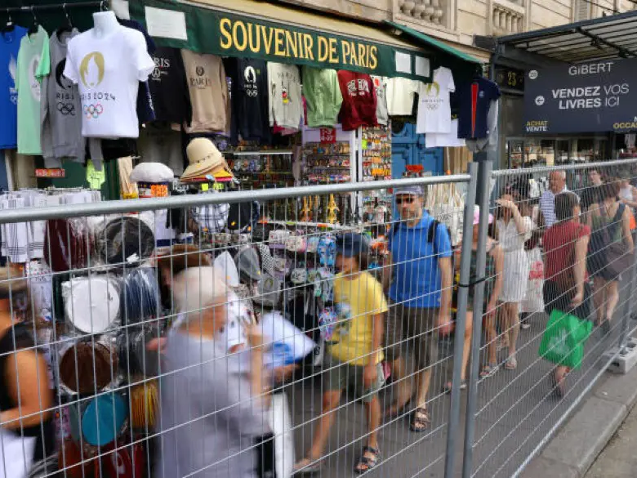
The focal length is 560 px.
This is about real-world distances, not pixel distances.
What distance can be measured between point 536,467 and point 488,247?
1.88m

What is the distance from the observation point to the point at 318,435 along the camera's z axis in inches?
82.6

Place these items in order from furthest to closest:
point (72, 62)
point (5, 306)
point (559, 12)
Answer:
point (559, 12)
point (72, 62)
point (5, 306)

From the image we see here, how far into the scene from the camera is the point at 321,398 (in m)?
2.03

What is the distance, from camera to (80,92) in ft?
13.7

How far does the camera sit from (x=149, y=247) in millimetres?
1821

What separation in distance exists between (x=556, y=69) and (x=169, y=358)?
972 centimetres

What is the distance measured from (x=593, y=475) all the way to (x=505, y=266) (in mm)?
1981

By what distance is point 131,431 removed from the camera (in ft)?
5.33

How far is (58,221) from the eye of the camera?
1.73 m

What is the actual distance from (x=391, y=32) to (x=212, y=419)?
699 cm

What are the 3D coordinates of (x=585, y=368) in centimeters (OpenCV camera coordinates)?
(219, 105, 448)

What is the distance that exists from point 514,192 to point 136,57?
283 cm

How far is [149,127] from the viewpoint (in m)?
6.18

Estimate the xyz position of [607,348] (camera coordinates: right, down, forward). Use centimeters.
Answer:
(266, 101, 505)

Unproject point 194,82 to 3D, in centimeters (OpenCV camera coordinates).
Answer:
(-117, -149, 531)

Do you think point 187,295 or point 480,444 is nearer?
point 187,295

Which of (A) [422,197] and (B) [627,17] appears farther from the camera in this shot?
(B) [627,17]

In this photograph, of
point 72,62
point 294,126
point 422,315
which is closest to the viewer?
point 422,315

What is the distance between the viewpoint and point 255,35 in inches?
187

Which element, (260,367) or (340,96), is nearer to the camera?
(260,367)

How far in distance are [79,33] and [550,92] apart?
812 centimetres

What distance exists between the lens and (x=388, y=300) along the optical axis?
2.24m
